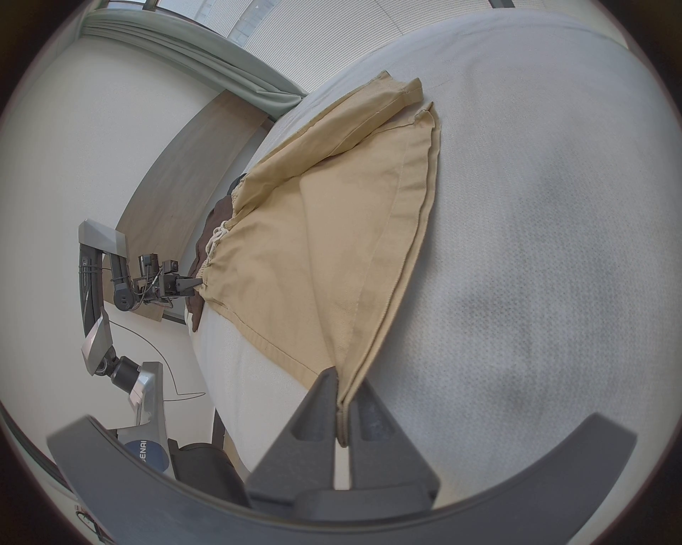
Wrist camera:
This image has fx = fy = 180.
Question: Depth to the spot at <297, 145>, please. Measure in m.
Answer: 0.192 meters

Question: So how far away from us is the spot at <286, 244> in this picture? Measure in m.
Answer: 0.182 meters

Question: What depth does the camera see the spot at <236, 411> at? Measure in m.
Answer: 0.166 meters

Question: Could you estimate how far the spot at <210, 143> is from the camera? Measure in m.
Answer: 0.813 meters

Question: Tell me the distance from the viewpoint to the spot at <176, 309>. Measure in m.
Answer: 0.751 meters

Question: In this picture, how far from the camera is the spot at <250, 145>? Measure in m.
Answer: 0.995 meters

Question: Could you work out the distance between the spot at <250, 145> and the spot at <210, 143>? Measure in m.
Answer: 0.270 meters

